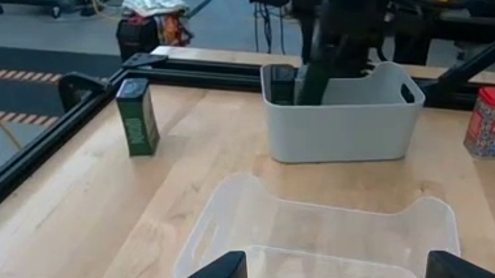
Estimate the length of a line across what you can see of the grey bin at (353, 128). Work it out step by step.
True size ≈ 18.0 cm
Opposite edges: (267, 114), (419, 111)
Size in the image = sqrt((419 - 267)^2 + (114 - 111)^2) = 152 px
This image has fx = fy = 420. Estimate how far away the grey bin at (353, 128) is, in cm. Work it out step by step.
Depth = focal length * true size / size in the image = 420 * 18.0 / 152 = 49.7 cm
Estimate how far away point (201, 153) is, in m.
0.547
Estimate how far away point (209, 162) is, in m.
0.531
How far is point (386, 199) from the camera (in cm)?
48.3
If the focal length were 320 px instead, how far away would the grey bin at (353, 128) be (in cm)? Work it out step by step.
Depth = focal length * true size / size in the image = 320 * 18.0 / 152 = 37.9 cm
